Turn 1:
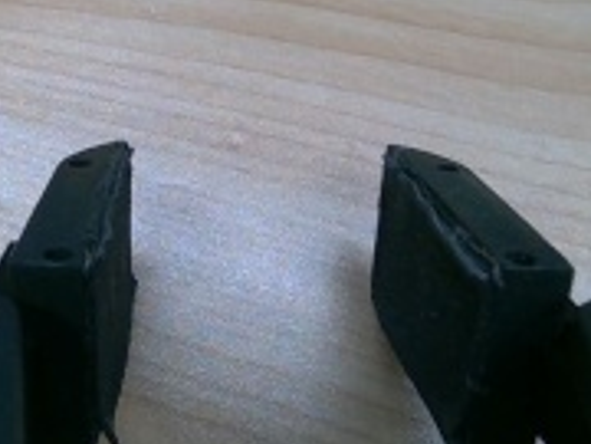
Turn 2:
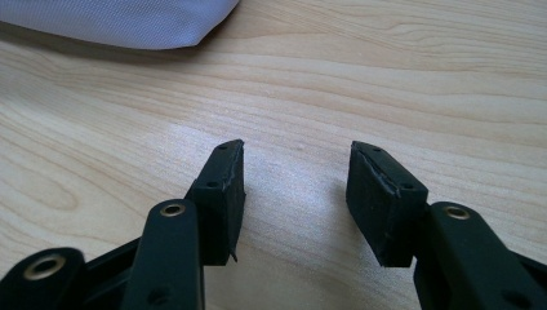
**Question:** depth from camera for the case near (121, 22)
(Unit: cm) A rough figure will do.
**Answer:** 13 centimeters.

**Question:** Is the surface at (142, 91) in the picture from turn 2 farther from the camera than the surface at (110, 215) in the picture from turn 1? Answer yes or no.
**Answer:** Yes.

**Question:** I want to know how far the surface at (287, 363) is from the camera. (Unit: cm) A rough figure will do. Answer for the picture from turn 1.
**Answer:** 11 centimeters.

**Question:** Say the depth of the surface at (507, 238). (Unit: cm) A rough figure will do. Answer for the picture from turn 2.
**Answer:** 10 centimeters.

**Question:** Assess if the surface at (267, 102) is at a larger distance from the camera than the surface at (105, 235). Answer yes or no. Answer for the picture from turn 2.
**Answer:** Yes.

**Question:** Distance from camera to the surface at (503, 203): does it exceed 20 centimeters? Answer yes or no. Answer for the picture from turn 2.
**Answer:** No.

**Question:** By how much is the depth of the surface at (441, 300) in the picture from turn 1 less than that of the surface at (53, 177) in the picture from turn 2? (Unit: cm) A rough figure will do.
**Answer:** 3 centimeters.

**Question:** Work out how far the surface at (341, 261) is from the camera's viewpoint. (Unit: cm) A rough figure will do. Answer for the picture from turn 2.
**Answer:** 10 centimeters.

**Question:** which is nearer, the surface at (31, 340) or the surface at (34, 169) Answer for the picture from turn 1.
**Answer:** The surface at (31, 340).

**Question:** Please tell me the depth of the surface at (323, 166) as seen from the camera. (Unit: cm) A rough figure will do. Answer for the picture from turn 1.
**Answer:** 12 centimeters.

